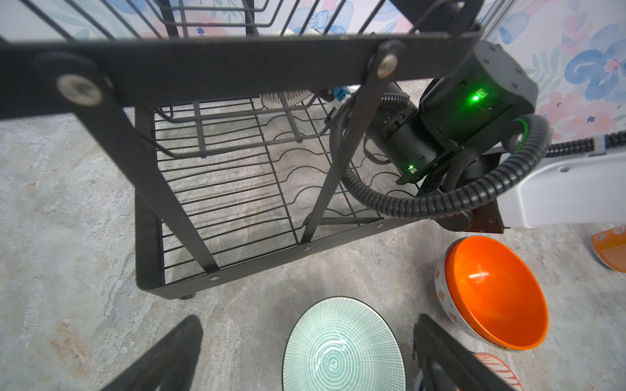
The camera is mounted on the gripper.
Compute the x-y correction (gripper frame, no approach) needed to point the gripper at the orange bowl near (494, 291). It's 9.5 inches right and 5.3 inches down.
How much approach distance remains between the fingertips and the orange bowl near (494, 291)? 5.4 inches forward.
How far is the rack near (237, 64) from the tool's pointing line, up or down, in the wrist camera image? Nudge it 3.6 inches up.
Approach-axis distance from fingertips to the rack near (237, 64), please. 0.6 inches from the fingertips.
